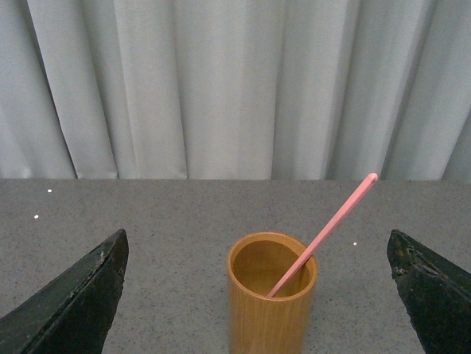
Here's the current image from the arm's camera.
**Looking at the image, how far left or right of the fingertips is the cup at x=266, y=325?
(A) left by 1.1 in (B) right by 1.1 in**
(B) right by 1.1 in

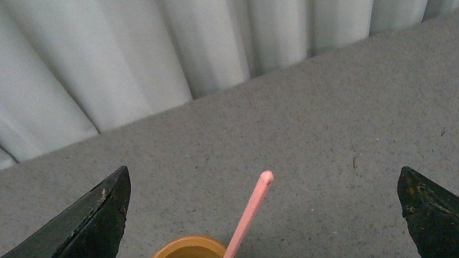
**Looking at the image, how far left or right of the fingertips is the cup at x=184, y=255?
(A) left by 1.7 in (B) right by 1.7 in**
(A) left by 1.7 in

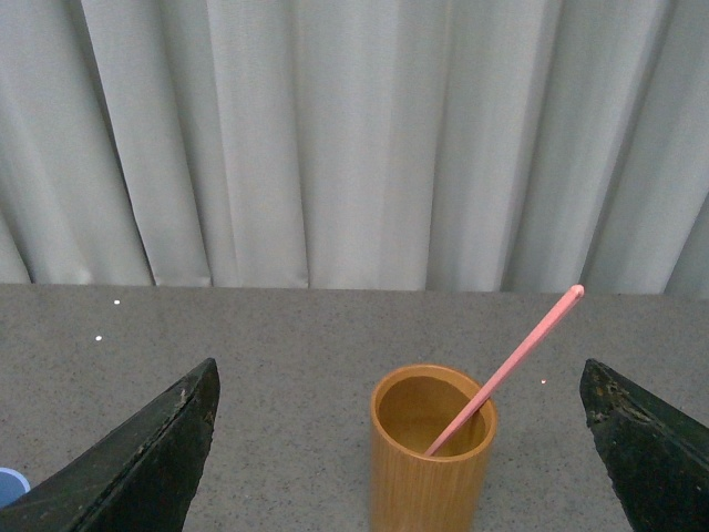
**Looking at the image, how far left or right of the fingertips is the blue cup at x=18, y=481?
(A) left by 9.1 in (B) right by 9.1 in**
(A) left by 9.1 in

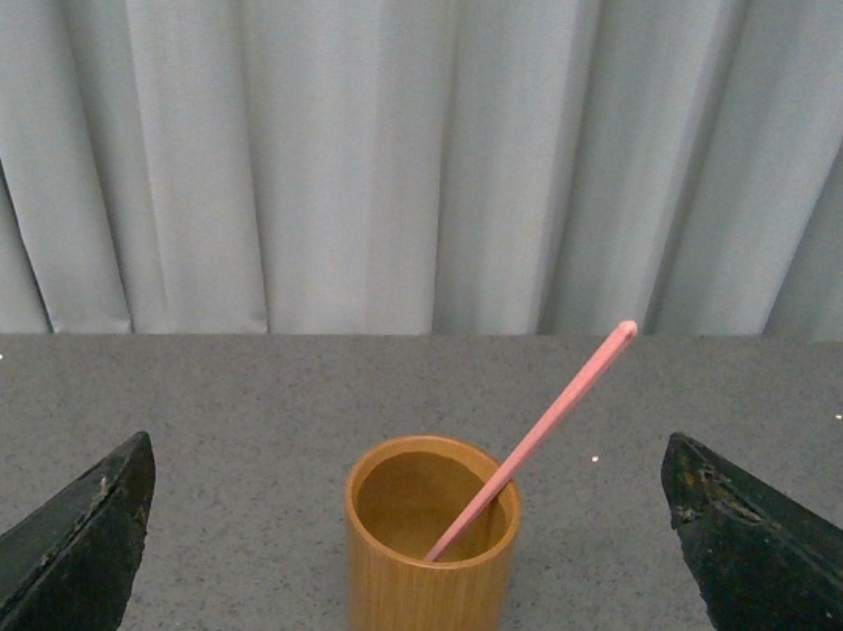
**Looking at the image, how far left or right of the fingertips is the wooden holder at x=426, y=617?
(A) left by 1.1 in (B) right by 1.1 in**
(B) right by 1.1 in

